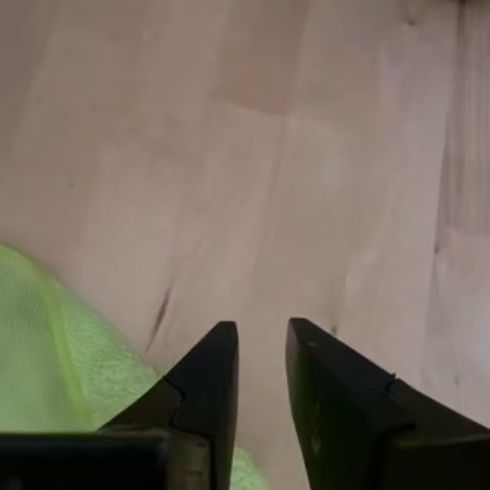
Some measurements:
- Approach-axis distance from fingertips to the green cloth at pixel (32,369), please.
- 88 mm
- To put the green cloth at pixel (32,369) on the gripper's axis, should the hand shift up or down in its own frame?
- Down
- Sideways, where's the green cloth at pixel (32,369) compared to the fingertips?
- Left: 94 mm
